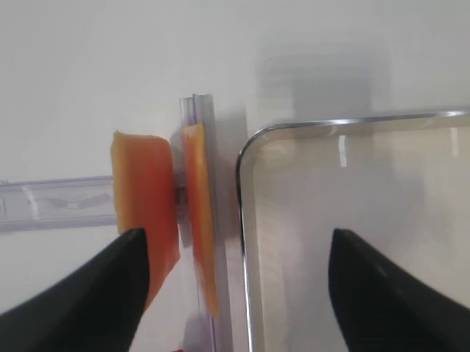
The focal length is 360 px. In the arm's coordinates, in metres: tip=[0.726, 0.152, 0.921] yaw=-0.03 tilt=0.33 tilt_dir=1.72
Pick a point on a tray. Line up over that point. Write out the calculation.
Tray: at (352, 221)
Where the gripper would land: (247, 190)
Offset right in the picture ≈ 0.072 m
Offset up in the picture ≈ -0.021 m
Picture right, in the arm's axes = (cos(yaw), sin(yaw)) = (cos(-0.03), sin(-0.03)) = (1.000, -0.030)
Picture up, in the arm's axes = (-sin(yaw), cos(yaw)) = (0.030, 1.000)
Move = offset right · picture right + offset up · picture up = 0.072 · (1.000, -0.030) + (-0.021) · (0.030, 1.000) = (0.071, -0.023) m
Target = tip + move = (0.726, 0.152) + (0.071, -0.023) = (0.797, 0.129) m
Distance to move = √(0.071² + (-0.023)²) = 0.075 m
Lined up to begin with (within 0.02 m)? 0.075 ≥ 0.02, so no
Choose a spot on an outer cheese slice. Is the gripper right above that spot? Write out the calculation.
Outer cheese slice: at (143, 198)
Where the gripper would land: (247, 190)
Offset right in the picture ≈ -0.048 m
Offset up in the picture ≈ 0.007 m, after correcting for the viewing angle (in raw pixels, the point is below the landing spot)
Picture right, in the arm's axes = (cos(yaw), sin(yaw)) = (cos(-0.03), sin(-0.03)) = (1.000, -0.030)
Picture up, in the arm's axes = (-sin(yaw), cos(yaw)) = (0.030, 1.000)
Move = offset right · picture right + offset up · picture up = -0.048 · (1.000, -0.030) + 0.007 · (0.030, 1.000) = (-0.048, 0.008) m
Target = tip + move = (0.726, 0.152) + (-0.048, 0.008) = (0.678, 0.160) m
Distance to move = √((-0.048)² + 0.008²) = 0.049 m
Lined up (within 0.02 m)? 0.049 ≥ 0.02, so no
